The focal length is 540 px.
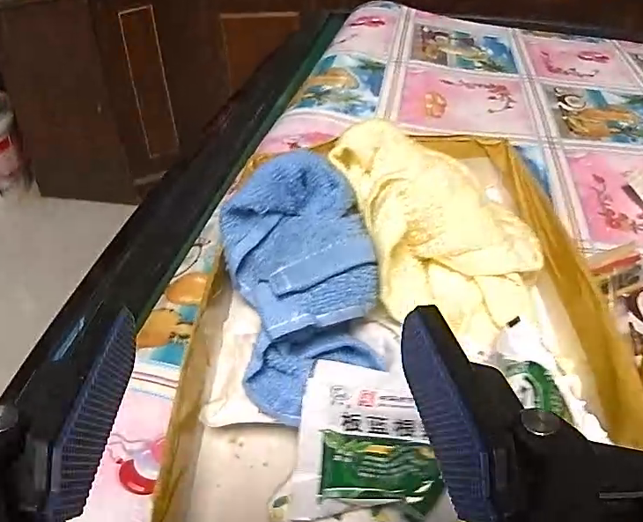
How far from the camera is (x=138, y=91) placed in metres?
1.504

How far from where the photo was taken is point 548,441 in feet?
0.251

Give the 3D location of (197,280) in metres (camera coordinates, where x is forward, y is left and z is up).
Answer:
(0.327, 0.075, -0.013)

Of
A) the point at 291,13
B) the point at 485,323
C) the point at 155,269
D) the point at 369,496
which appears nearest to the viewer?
the point at 369,496

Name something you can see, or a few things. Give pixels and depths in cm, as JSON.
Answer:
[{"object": "pink-and-blue patterned tablecloth", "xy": [609, 103], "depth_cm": 49.6}, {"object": "cardboard tray", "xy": [622, 358], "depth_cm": 20.7}, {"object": "green sachets", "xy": [375, 468], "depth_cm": 19.8}, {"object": "blue towel", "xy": [291, 244], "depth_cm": 26.0}]

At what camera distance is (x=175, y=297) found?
0.316 meters

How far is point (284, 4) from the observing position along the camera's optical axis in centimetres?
133.5

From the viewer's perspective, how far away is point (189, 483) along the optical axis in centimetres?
21.6

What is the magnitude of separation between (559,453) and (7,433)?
0.082 m

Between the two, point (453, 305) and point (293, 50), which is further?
point (293, 50)

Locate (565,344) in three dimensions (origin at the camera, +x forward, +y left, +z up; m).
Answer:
(0.252, -0.122, -0.045)

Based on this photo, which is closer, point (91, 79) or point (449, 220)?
point (449, 220)

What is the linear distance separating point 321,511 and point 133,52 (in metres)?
1.513

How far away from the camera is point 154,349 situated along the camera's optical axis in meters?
0.284

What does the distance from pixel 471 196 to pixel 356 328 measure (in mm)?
84

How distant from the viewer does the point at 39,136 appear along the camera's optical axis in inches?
62.53

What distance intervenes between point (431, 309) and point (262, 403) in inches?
5.32

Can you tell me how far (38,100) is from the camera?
1495 mm
